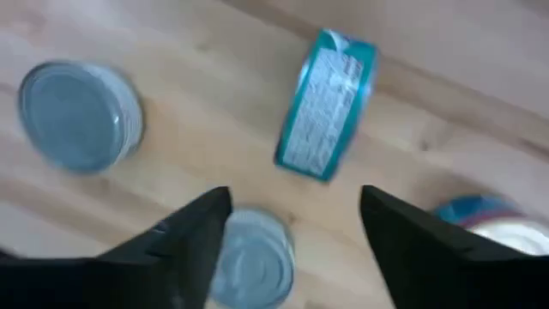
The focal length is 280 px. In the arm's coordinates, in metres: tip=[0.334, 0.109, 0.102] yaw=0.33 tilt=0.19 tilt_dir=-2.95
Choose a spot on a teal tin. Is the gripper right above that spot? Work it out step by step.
Teal tin: pixel (326, 105)
Spot straight below the gripper: (306, 171)
Offset right in the image ~ 0.007 m
Offset up in the image ~ 0.033 m
Image right, in the arm's axes = (cos(yaw), sin(yaw)) = (cos(0.33), sin(0.33)) = (0.946, 0.324)
Image up, in the arm's axes = (-sin(yaw), cos(yaw)) = (-0.324, 0.946)
Move = offset right * image right + offset up * image up = 0.007 * (0.946, 0.324) + 0.033 * (-0.324, 0.946) = (-0.004, 0.033) m
Target = tip + move = (0.334, 0.109) + (-0.004, 0.033) = (0.330, 0.142) m
Length of the move = sqrt((-0.004)**2 + 0.033**2) = 0.033 m
Lined up (within 0.02 m)? 0.033 >= 0.02, so no
